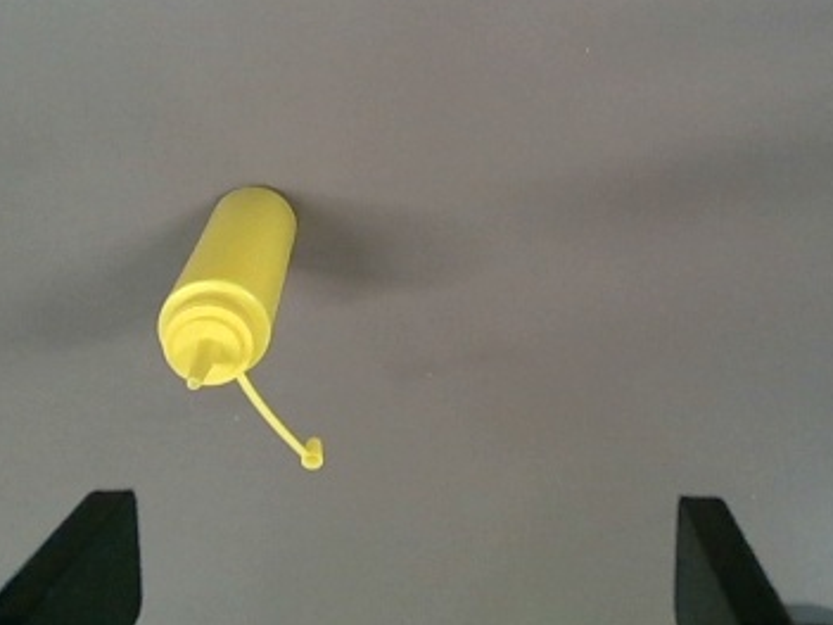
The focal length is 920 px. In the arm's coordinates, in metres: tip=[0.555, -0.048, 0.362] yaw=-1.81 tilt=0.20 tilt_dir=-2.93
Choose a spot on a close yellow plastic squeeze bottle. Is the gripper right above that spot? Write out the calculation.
Close yellow plastic squeeze bottle: pixel (224, 298)
Spot straight below the gripper: (392, 102)
Error right in the image ≈ -0.072 m
Error up in the image ≈ -0.051 m
Image right, in the arm's axes = (cos(yaw), sin(yaw)) = (cos(-1.81), sin(-1.81)) = (-0.237, -0.972)
Image up, in the arm's axes = (-sin(yaw), cos(yaw)) = (0.972, -0.237)
Move = error right × image right + error up × image up = -0.072 × (-0.237, -0.972) + (-0.051) × (0.972, -0.237) = (-0.033, 0.082) m
New position = tip + move = (0.555, -0.048) + (-0.033, 0.082) = (0.522, 0.034) m
Length of the move = √((-0.033)² + 0.082²) = 0.088 m
Lined up (within 0.02 m)? 0.088 ≥ 0.02, so no
